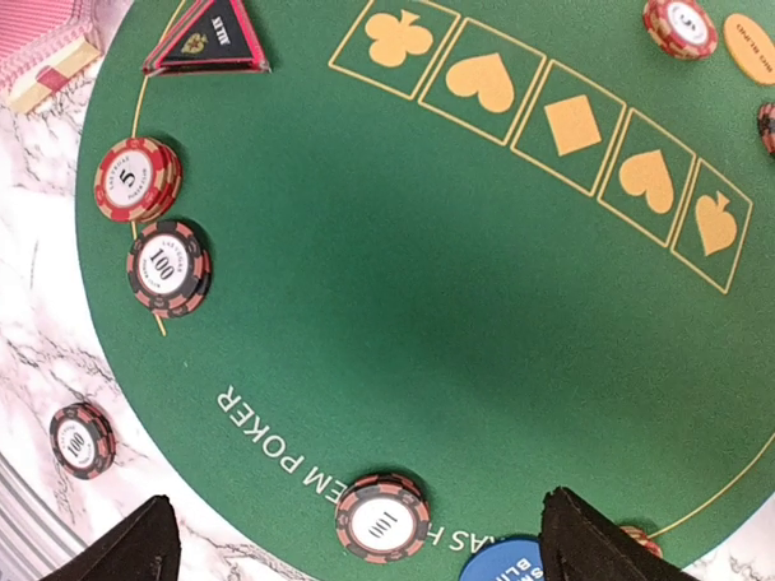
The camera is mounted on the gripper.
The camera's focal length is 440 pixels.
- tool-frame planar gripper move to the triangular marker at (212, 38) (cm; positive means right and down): [-7, -13]
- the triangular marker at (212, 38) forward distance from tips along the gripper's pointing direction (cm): 16
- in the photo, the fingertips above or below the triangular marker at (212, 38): below
